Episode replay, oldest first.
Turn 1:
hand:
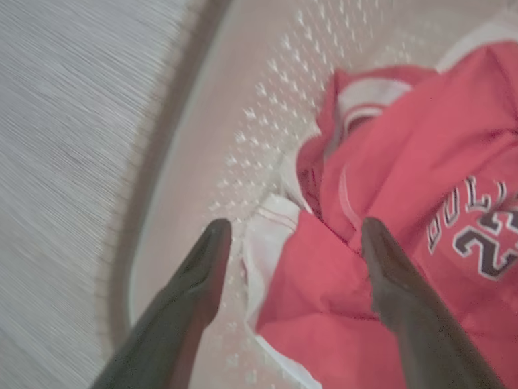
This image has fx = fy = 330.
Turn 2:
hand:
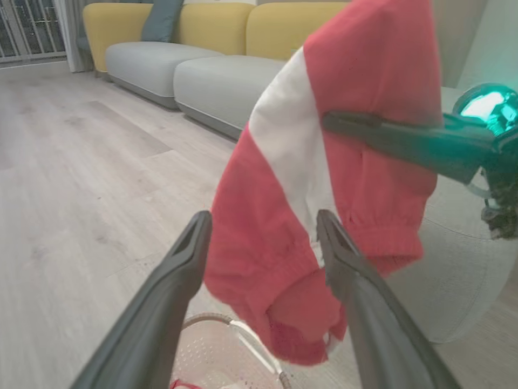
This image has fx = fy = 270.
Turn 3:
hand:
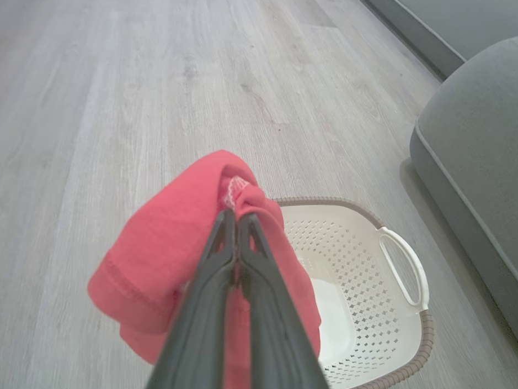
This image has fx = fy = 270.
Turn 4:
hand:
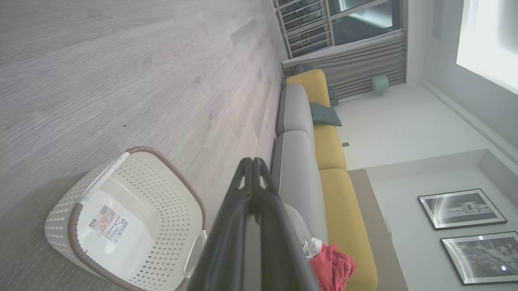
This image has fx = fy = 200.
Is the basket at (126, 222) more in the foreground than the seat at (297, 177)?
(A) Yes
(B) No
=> (A) Yes
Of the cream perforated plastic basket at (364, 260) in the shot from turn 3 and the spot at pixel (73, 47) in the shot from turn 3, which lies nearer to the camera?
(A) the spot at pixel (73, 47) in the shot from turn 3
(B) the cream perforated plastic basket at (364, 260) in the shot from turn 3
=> (B) the cream perforated plastic basket at (364, 260) in the shot from turn 3
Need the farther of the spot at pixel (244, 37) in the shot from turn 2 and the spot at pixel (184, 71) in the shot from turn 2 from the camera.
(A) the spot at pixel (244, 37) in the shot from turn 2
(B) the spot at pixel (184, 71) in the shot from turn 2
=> (A) the spot at pixel (244, 37) in the shot from turn 2
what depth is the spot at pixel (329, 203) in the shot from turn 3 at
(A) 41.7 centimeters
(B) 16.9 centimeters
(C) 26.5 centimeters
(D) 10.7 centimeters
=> (A) 41.7 centimeters
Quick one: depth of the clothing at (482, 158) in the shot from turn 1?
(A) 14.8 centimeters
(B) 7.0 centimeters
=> (A) 14.8 centimeters
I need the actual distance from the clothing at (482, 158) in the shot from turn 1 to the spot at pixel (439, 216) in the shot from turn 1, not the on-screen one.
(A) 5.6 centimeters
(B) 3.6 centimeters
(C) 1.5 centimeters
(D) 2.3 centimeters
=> (B) 3.6 centimeters
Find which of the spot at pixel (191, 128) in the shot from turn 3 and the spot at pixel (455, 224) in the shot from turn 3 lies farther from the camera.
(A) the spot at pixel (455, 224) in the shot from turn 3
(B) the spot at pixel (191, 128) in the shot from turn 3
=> (B) the spot at pixel (191, 128) in the shot from turn 3
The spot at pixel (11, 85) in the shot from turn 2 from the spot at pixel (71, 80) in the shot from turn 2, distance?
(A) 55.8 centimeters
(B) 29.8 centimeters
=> (A) 55.8 centimeters
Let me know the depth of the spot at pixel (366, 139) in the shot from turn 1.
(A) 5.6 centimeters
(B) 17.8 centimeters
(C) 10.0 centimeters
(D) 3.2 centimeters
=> (B) 17.8 centimeters
